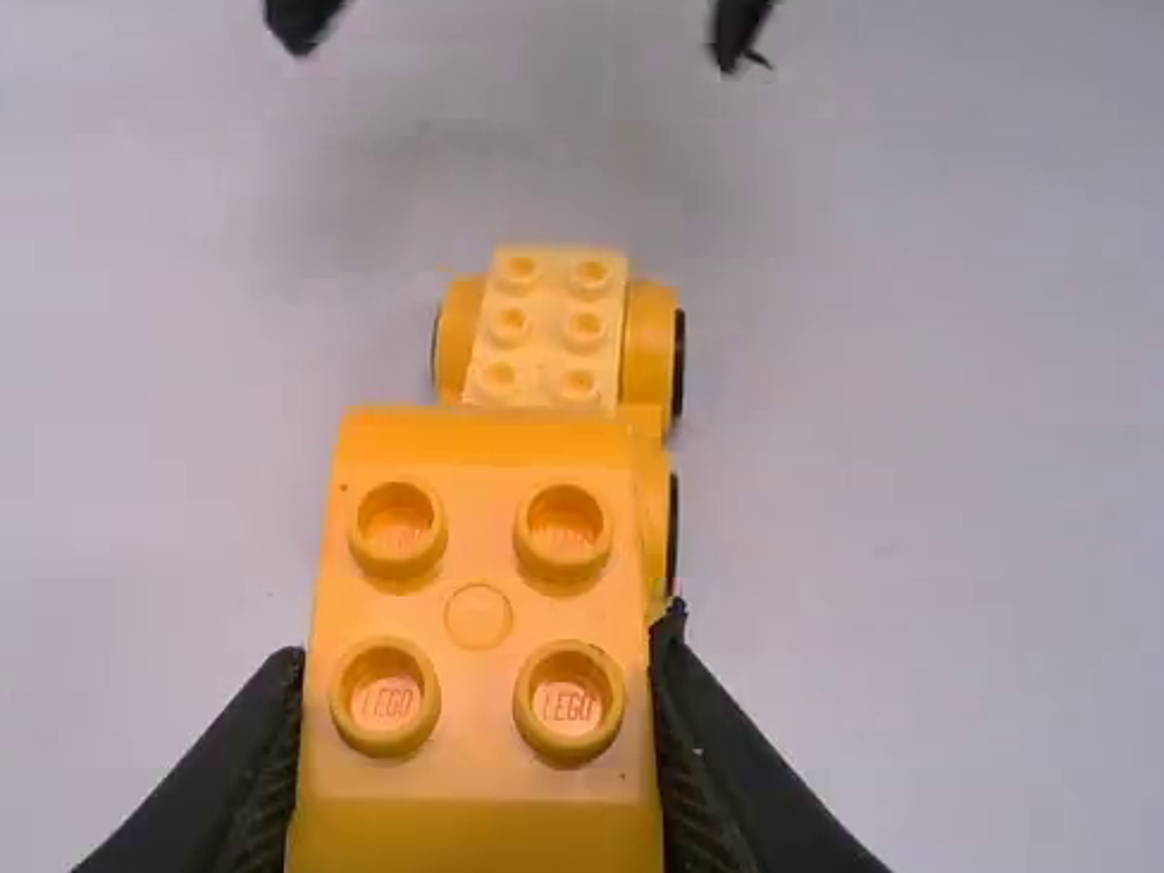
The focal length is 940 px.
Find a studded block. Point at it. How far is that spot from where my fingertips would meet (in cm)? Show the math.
Where the fingertips would meet: at (478, 695), depth ≈ 9.5 cm
Studded block: at (483, 602), depth ≈ 9.0 cm
Ahead = object depth − fingertip depth = 9.0 − 9.5 = -0.5 cm
Right of the fingertips ≈ 0.0 cm
Down from the fingertips ≈ -1.1 cm
Total distance = √(ahead² + right² + down²) = √((-0.5)² + 0.0² + (-1.1)²) = 1.2 cm
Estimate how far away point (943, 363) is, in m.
0.24
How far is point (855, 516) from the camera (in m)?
0.21
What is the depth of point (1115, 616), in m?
0.19
